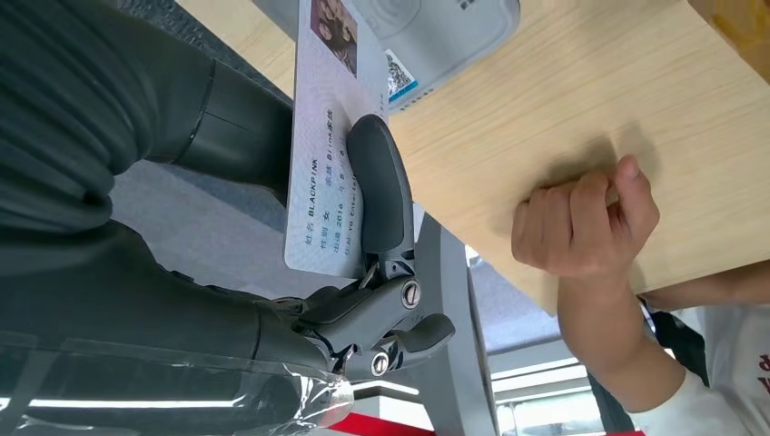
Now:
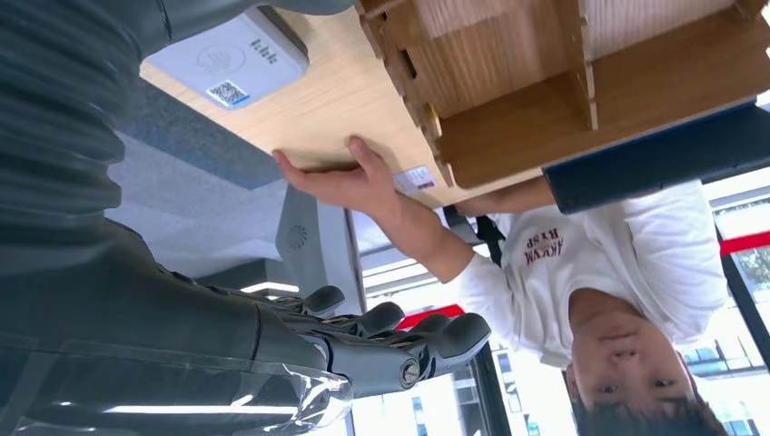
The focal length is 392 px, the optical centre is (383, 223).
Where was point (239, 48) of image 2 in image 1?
out of view
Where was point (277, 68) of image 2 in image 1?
[472, 20]
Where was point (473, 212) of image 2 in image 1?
[681, 301]
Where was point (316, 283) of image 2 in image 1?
[441, 389]
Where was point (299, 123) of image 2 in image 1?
[470, 152]
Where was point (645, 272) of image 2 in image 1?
out of view
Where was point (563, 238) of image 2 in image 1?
out of view
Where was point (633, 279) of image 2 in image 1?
out of view
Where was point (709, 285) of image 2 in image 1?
out of view
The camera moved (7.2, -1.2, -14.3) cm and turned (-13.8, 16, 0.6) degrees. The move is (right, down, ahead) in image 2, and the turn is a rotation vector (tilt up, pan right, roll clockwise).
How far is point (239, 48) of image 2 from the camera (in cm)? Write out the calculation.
In image 1: out of view, so can't triangulate
Depth ~ 26.9 cm
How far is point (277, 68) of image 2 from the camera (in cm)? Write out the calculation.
In image 1: (472, 20)
Lens distortion: small
Corrected for the turn = (472, 20) rotated by (13.8, -16, -0.6) degrees = (363, -113)
Disparity in y = -113 - 68 = -181 px
Pixels from centre = -113 - 223 = -336 px
Depth = (focal length * move down - pixels from centre * move ahead) / disparity = (392 * (-1.2) - (-336) * (-14.3)) / (-181) = (-470.4 - 4804.8) / (-181) = -5275.2 / (-181) = 29.1 cm
